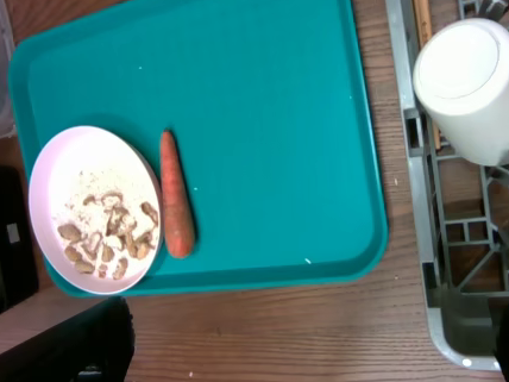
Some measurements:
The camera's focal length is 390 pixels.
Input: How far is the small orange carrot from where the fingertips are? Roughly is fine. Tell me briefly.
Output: 318mm in a straight line.
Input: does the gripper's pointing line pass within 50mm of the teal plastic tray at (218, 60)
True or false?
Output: false
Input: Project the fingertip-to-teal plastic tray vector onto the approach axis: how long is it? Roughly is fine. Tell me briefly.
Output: 319mm.
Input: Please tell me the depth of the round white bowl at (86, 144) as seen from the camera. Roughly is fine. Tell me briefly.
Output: About 420mm from the camera.
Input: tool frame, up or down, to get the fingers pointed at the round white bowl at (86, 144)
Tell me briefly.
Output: Go down.
